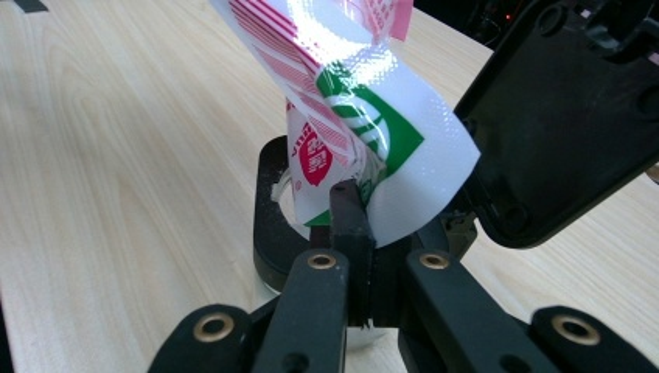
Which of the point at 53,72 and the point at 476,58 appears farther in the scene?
the point at 476,58

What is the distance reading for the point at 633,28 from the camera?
0.09m

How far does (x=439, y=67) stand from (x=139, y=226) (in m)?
0.39

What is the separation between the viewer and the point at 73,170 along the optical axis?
223mm

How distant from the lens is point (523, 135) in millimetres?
118

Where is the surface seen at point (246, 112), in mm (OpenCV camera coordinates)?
(-73, -65, 299)

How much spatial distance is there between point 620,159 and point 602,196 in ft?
0.04

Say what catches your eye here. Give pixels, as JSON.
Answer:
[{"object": "small black-rimmed jar", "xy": [272, 226]}]

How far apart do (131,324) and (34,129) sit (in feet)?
0.57

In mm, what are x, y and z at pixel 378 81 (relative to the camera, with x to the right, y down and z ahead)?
(12, -26, 84)

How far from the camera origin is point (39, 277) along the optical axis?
0.17 metres

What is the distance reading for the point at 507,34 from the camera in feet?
0.43

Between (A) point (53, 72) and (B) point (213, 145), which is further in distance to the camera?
(A) point (53, 72)

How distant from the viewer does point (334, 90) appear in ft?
0.28

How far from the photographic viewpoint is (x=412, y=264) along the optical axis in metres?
0.07

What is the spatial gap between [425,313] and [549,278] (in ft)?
0.72

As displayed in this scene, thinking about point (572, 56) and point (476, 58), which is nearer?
point (572, 56)

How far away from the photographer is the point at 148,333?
16.4 cm
